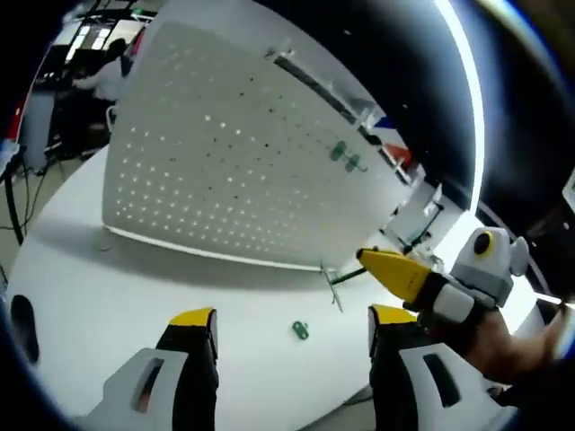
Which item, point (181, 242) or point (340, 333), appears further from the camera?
point (340, 333)

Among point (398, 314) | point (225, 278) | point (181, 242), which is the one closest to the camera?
point (398, 314)

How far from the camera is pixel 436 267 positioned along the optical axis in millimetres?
2797

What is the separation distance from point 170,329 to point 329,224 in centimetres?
43.0

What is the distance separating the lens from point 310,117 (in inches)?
10.99

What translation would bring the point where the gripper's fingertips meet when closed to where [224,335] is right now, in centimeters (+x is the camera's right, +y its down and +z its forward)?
(-10.6, 13.9, 13.4)

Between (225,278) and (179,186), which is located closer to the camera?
(179,186)

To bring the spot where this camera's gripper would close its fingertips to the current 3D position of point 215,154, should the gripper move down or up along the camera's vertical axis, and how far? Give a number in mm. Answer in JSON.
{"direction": "up", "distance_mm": 149}

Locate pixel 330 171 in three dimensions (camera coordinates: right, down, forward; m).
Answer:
(0.078, -0.096, 0.366)

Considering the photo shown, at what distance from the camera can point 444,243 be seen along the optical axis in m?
3.905

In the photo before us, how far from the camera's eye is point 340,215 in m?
0.466

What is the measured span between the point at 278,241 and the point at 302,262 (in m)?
0.132

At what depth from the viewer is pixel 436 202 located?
1.785 m

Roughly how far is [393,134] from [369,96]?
3.969 ft

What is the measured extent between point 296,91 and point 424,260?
12.223ft

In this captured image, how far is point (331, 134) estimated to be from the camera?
0.313 m

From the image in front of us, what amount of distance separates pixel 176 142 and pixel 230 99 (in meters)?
0.098

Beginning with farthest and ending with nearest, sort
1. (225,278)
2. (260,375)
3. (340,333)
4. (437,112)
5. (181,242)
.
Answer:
(437,112), (340,333), (225,278), (181,242), (260,375)

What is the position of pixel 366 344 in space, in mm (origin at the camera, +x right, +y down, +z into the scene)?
(205, 338, 409)

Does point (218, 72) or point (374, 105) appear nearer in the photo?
point (218, 72)

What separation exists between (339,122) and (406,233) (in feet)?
17.463

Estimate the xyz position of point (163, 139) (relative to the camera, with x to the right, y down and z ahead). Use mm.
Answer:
(-182, -115, 213)

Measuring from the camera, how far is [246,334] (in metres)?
0.283

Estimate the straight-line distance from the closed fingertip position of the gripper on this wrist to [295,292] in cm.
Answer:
35.1

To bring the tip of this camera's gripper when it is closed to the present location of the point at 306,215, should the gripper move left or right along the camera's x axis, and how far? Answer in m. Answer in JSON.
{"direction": "right", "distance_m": 0.038}

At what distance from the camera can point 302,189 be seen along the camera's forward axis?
36.7cm

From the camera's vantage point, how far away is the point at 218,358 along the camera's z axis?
21.7cm
